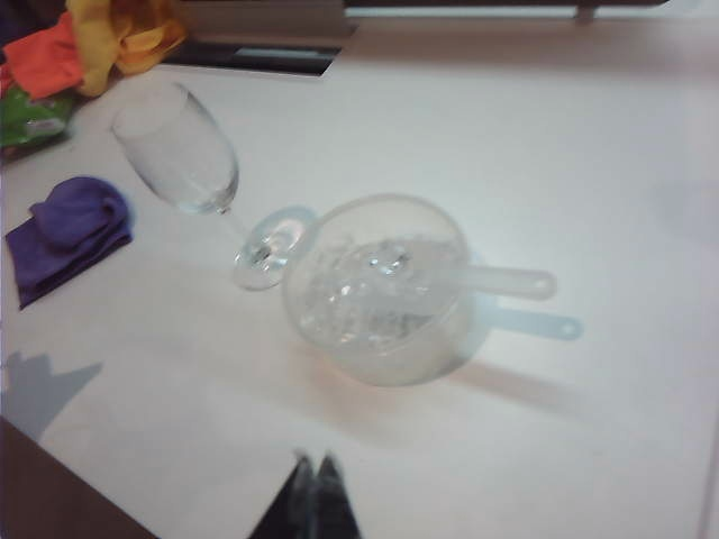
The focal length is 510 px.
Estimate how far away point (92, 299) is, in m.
0.585
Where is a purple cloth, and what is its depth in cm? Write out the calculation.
Position in the image: (67, 229)
Edges: (13, 263), (123, 195)
Apparent size = sqrt((123 - 13)^2 + (263 - 195)^2) = 129 px
Real size: about 16.1 cm
Depth = focal length * real size / apparent size = 510 * 16.1 / 129 = 63.7 cm
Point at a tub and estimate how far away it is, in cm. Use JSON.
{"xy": [375, 292], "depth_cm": 40.7}
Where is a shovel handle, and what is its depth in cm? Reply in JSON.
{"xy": [512, 282], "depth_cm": 41.4}
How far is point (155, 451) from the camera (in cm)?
45.0
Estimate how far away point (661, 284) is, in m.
0.406
